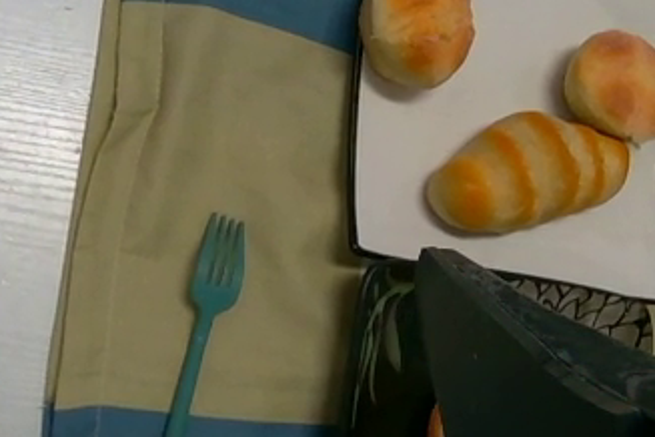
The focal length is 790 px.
How far forward must the end effector still travel before its fingertips draw even with the teal fork seen at x=223, y=257?
A) 20.0 cm
B) 13.0 cm
C) 30.9 cm
B
